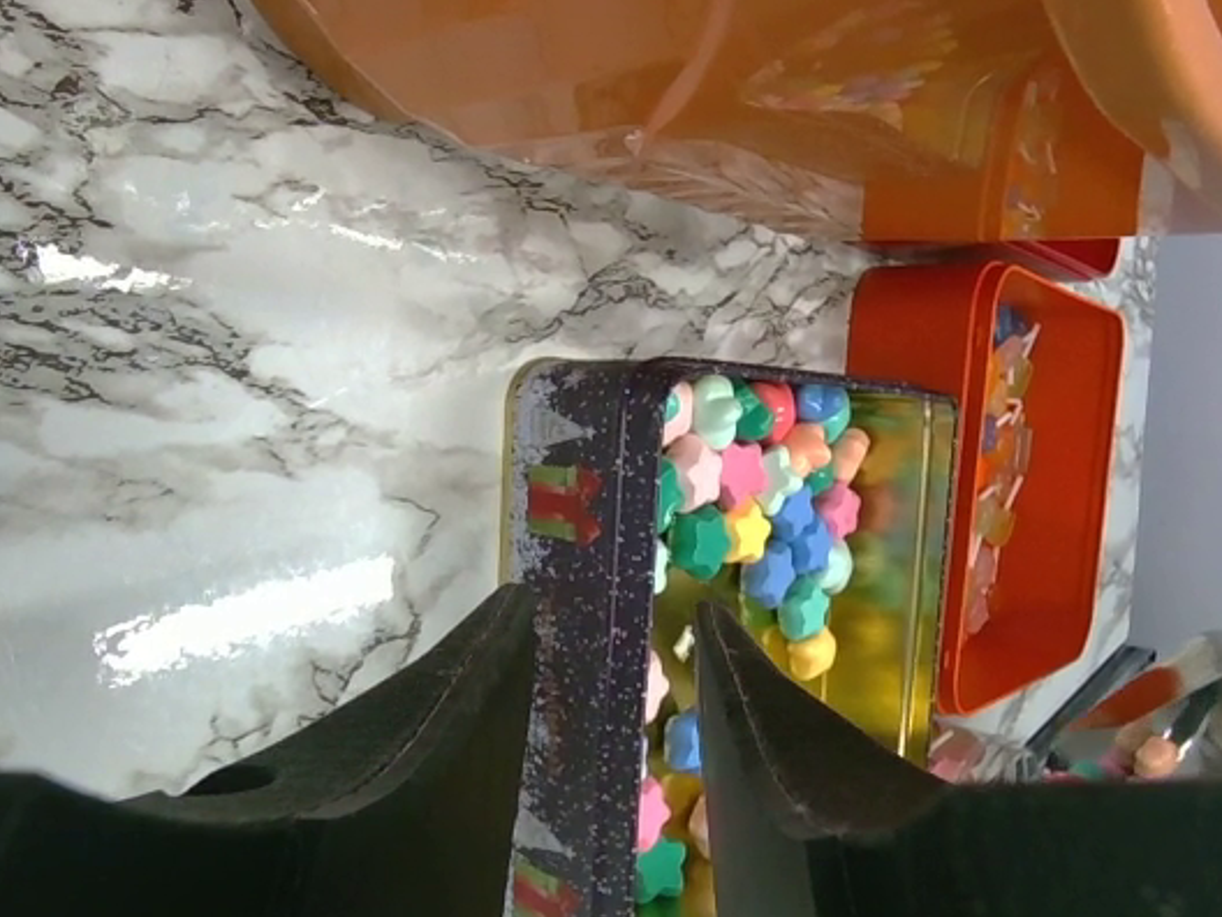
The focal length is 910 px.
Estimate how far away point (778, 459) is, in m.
0.307
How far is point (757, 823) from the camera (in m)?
0.069
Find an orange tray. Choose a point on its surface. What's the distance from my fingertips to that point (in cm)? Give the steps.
Where the fingertips would meet: pixel (610, 621), depth ≈ 14.9 cm
Orange tray: pixel (924, 320), depth ≈ 35.4 cm
Forward = object depth - fingertip depth = 35.4 - 14.9 = 20.5 cm
Right of the fingertips ≈ 11.4 cm
Down from the fingertips ≈ -9.1 cm
Straight-line distance = √(forward² + right² + down²) = √(20.5² + 11.4² + (-9.1)²) = 25.2 cm
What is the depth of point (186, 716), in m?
0.192
